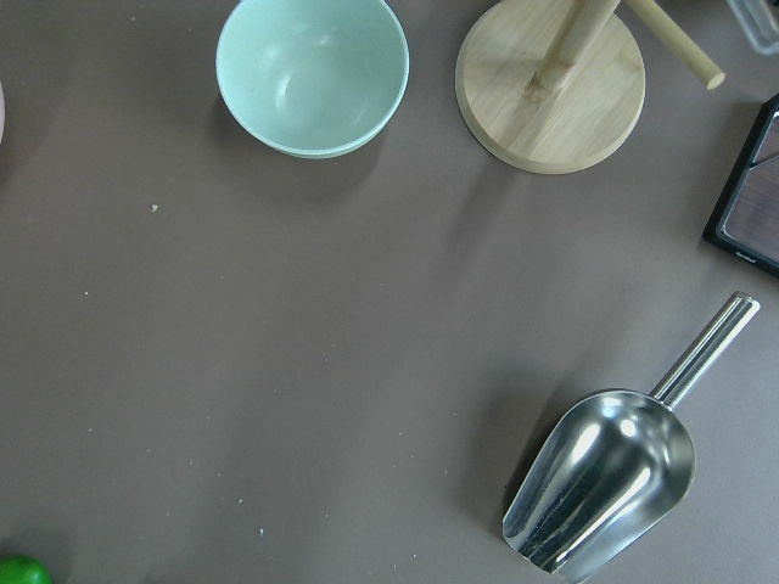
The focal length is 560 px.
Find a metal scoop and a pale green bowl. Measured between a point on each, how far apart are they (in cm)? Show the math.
Metal scoop: at (612, 467), depth ≈ 40.6 cm
Pale green bowl: at (312, 72), depth ≈ 44.3 cm
Gap across the image ≈ 37.3 cm
Depth gap = 44.3 - 40.6 = 3.7 cm
Distance = sqrt(gap across the image^2 + depth gap^2) = sqrt(37.3^2 + 3.7^2) = 37.5 cm
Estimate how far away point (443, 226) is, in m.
0.440
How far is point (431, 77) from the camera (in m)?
0.453
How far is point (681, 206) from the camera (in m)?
0.446
